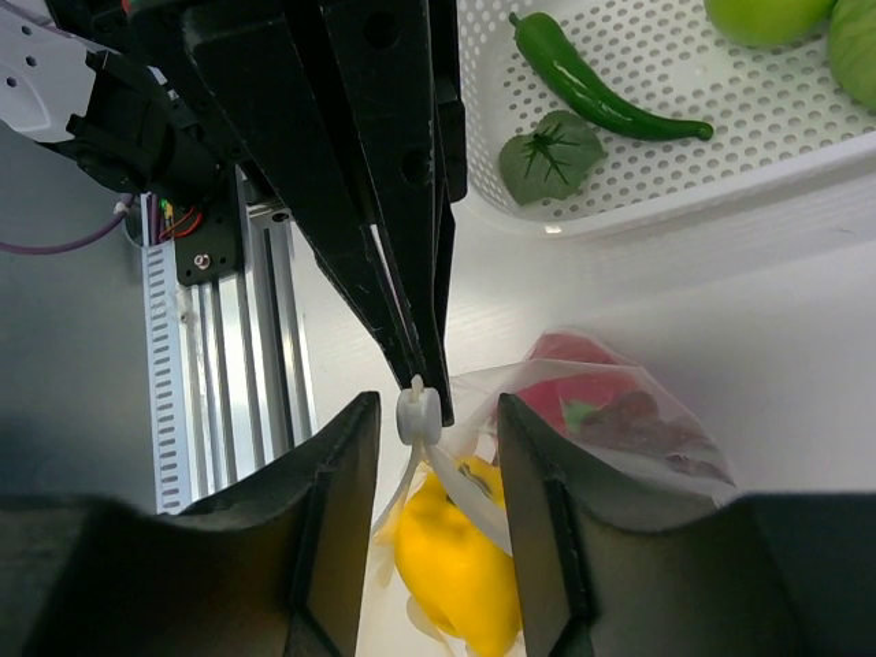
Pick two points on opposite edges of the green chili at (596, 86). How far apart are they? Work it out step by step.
Actual span ~ 14.2 cm
Edges: (515, 31), (673, 139)
Apparent span = sqrt((673 - 515)**2 + (139 - 31)**2) = 191 px
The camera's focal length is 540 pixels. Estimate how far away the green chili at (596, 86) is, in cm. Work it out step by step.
Depth = focal length * actual span / apparent span = 540 * 14.2 / 191 = 40.1 cm
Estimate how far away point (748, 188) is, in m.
0.276
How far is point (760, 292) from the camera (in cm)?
34.4
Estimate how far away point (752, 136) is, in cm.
35.6
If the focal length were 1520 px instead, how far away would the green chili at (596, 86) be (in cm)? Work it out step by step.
Depth = focal length * actual span / apparent span = 1520 * 14.2 / 191 = 113.0 cm
